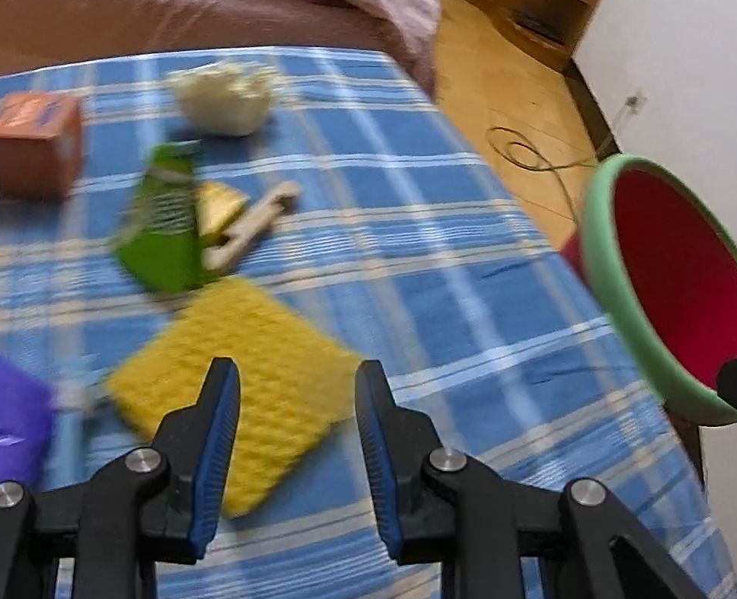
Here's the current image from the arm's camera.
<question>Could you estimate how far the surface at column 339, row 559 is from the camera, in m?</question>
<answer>about 0.158 metres</answer>
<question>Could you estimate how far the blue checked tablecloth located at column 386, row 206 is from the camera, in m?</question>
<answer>about 0.275 metres</answer>
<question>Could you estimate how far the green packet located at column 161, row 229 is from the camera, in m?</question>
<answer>about 0.188 metres</answer>
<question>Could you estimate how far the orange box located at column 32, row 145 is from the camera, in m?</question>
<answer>about 0.177 metres</answer>
